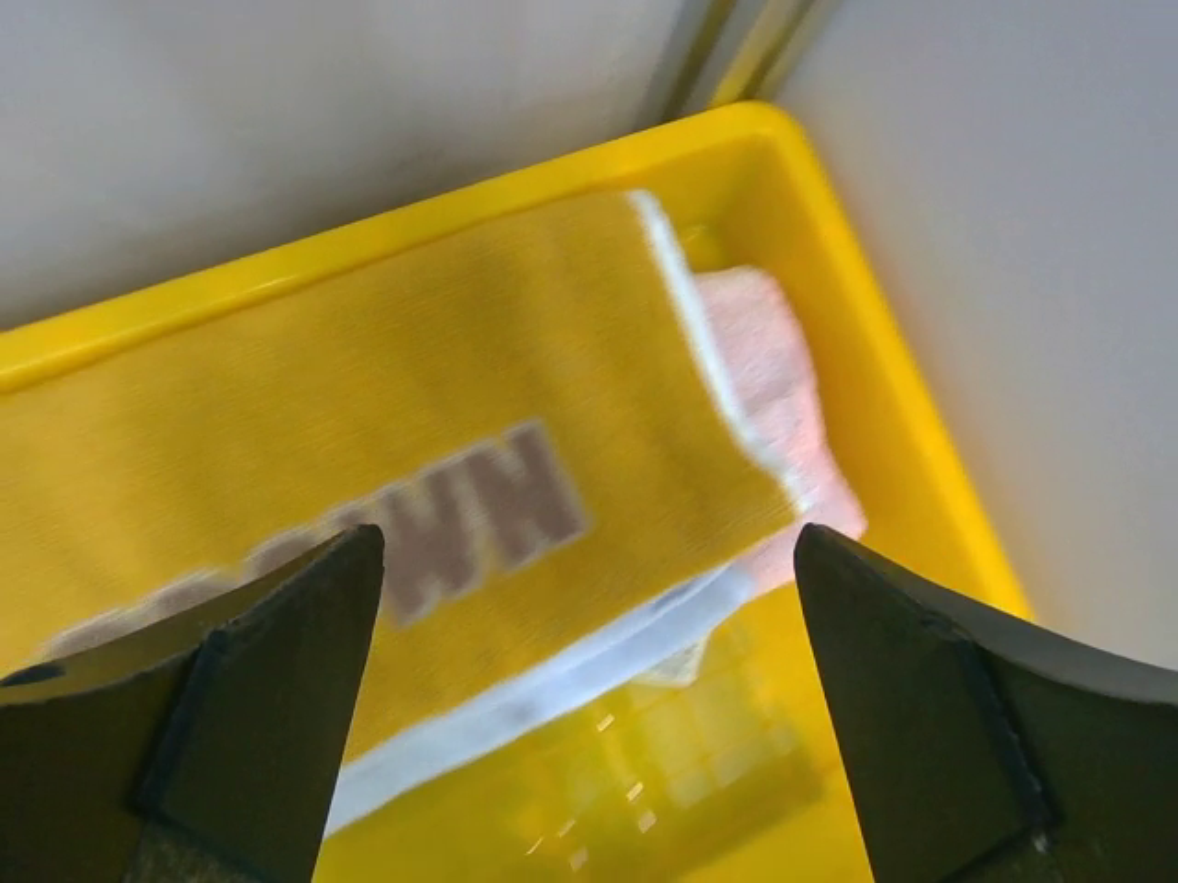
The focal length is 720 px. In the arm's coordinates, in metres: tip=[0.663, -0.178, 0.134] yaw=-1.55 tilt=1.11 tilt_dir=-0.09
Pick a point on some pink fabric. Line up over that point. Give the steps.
Pink fabric: pixel (755, 326)
Spot straight below the gripper: (551, 562)
Error right in the image ~ 0.073 m
Error up in the image ~ 0.082 m
Image right, in the arm's axes = (cos(yaw), sin(yaw)) = (cos(-1.55), sin(-1.55)) = (0.021, -1.000)
Image up, in the arm's axes = (-sin(yaw), cos(yaw)) = (1.000, 0.021)
Move = error right * image right + error up * image up = 0.073 * (0.021, -1.000) + 0.082 * (1.000, 0.021) = (0.084, -0.071) m
Target = tip + move = (0.663, -0.178) + (0.084, -0.071) = (0.747, -0.249) m
Length of the move = sqrt(0.084**2 + (-0.071)**2) = 0.110 m
Lined up already (within 0.02 m)? 0.110 >= 0.02, so no
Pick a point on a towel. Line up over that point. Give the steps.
Towel: pixel (505, 394)
Spot straight below the gripper: (551, 562)
Error right in the image ~ -0.013 m
Error up in the image ~ 0.047 m
Image right, in the arm's axes = (cos(yaw), sin(yaw)) = (cos(-1.55), sin(-1.55)) = (0.021, -1.000)
Image up, in the arm's axes = (-sin(yaw), cos(yaw)) = (1.000, 0.021)
Move = error right * image right + error up * image up = -0.013 * (0.021, -1.000) + 0.047 * (1.000, 0.021) = (0.047, 0.014) m
Target = tip + move = (0.663, -0.178) + (0.047, 0.014) = (0.710, -0.164) m
Length of the move = sqrt(0.047**2 + 0.014**2) = 0.049 m
Lined up already (within 0.02 m)? 0.049 >= 0.02, so no
